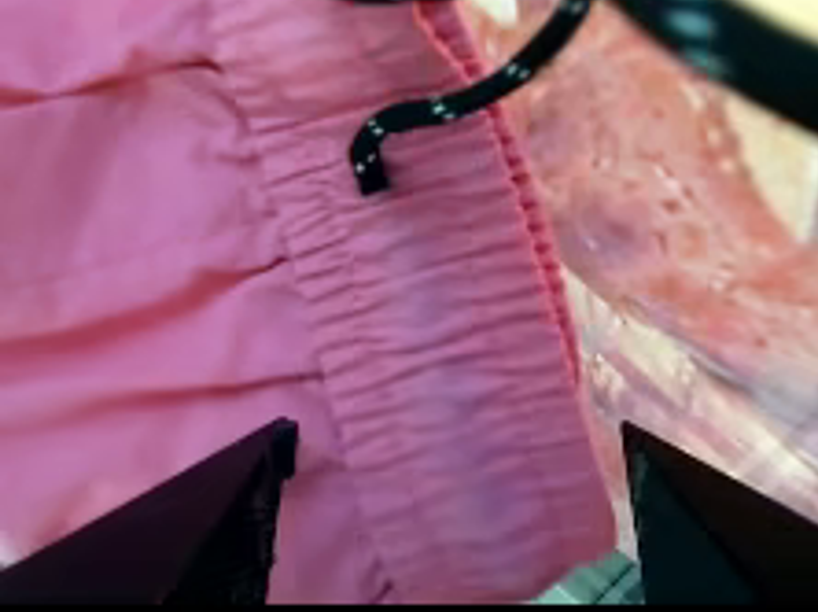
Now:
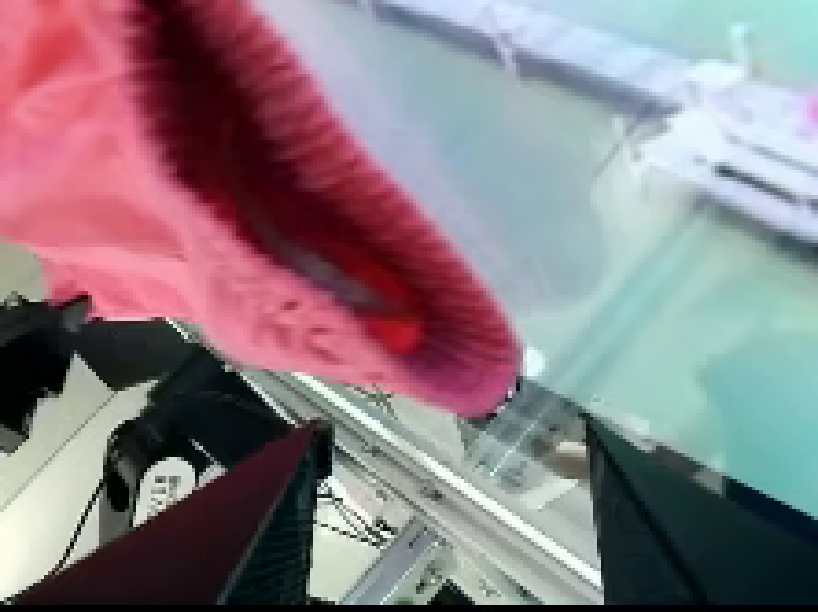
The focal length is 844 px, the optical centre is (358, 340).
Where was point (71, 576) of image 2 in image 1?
on the gripper
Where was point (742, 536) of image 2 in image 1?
on the gripper
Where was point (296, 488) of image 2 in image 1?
on the gripper
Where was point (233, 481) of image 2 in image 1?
on the gripper
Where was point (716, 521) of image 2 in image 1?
on the gripper
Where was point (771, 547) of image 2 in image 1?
on the gripper
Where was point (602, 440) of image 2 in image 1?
on the gripper
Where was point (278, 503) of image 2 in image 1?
on the gripper
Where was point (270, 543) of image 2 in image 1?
on the gripper
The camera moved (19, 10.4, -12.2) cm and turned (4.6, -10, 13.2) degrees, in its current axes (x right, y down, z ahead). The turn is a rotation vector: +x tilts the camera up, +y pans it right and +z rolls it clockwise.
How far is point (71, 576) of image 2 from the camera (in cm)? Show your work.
Same point in image 1: it moves with the camera, so can't triangulate
Estimated depth ≈ 10.3 cm
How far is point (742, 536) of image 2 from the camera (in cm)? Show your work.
Same point in image 1: it moves with the camera, so can't triangulate
Estimated depth ≈ 11.5 cm
